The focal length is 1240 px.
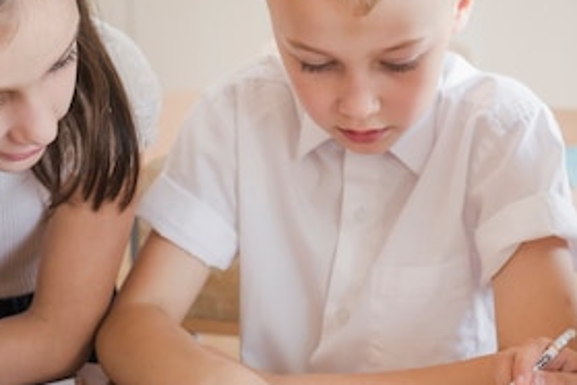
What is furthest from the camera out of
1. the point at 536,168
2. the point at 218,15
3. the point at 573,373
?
the point at 218,15

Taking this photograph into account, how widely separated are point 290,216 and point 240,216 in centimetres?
5

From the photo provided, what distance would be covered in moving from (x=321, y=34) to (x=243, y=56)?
9.49 ft

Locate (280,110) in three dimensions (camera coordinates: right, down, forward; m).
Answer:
(-0.01, -0.08, 1.28)

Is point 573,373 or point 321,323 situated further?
point 321,323

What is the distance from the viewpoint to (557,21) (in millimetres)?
3632

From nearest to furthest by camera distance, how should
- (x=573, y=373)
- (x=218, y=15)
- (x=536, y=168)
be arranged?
(x=573, y=373) < (x=536, y=168) < (x=218, y=15)

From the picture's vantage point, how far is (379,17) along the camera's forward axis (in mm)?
1079

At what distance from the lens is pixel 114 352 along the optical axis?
115cm

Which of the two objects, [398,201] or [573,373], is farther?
[398,201]

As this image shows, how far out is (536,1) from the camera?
362 cm

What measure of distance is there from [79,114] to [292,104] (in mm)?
224

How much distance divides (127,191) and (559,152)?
1.38ft

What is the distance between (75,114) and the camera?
119 cm

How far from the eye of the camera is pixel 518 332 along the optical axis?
3.67 feet

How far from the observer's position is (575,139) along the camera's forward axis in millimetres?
1946

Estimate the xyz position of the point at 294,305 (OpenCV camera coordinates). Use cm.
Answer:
(1, 12, 133)

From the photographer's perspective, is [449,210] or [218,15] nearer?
[449,210]

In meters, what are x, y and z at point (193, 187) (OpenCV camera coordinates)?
(-0.10, -0.01, 1.26)

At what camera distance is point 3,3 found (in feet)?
3.36

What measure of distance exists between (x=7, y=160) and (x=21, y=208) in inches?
5.3

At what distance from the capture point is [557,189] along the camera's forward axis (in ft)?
3.77

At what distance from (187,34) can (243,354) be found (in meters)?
2.73
